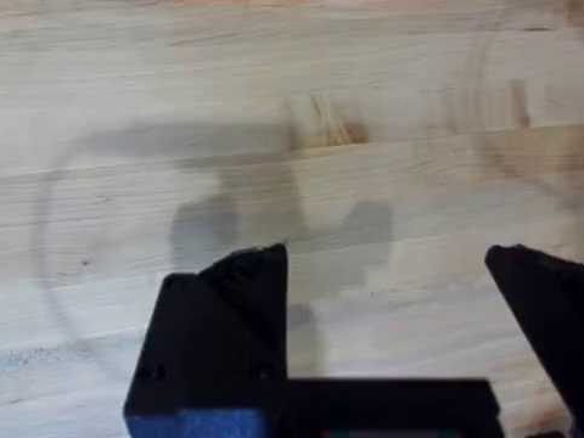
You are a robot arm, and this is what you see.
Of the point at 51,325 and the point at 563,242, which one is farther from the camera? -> point at 563,242
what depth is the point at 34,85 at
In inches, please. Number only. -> 13.3
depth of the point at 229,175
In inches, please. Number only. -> 14.8
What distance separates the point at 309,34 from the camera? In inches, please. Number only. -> 14.8
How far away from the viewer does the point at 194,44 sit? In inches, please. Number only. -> 14.1
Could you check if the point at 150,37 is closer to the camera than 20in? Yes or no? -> Yes
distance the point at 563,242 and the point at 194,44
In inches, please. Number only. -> 15.8
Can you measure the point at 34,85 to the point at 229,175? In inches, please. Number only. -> 6.4
